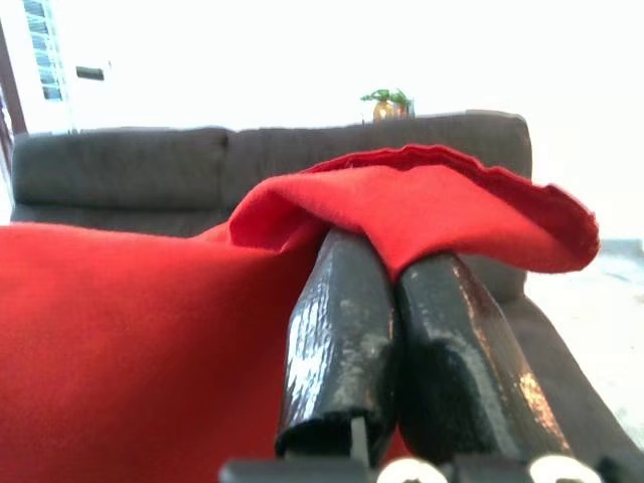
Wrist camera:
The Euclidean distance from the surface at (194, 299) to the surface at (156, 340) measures 0.01 metres.
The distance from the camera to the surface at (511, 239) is 0.07 metres.
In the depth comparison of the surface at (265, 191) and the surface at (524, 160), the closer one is the surface at (265, 191).
